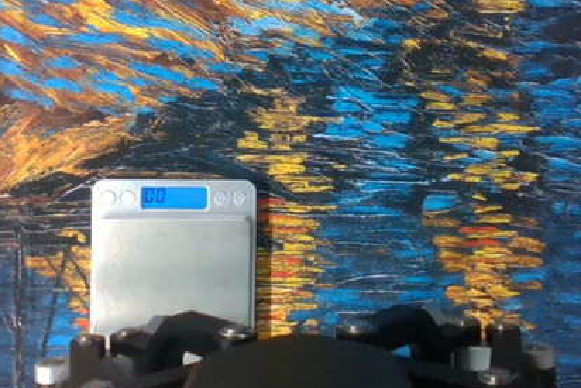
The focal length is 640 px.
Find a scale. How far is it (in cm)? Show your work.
Pixel: (172, 256)
Edge pixels: (92, 257), (254, 257)
Size in pixels = 254 − 92 = 162 px
True size ≈ 10.3 cm
Depth = focal length × true size ÷ size in pixels = 640 × 10.3 ÷ 162 = 40.7 cm
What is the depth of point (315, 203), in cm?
42.4
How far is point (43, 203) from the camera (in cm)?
42.0
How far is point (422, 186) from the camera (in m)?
0.425
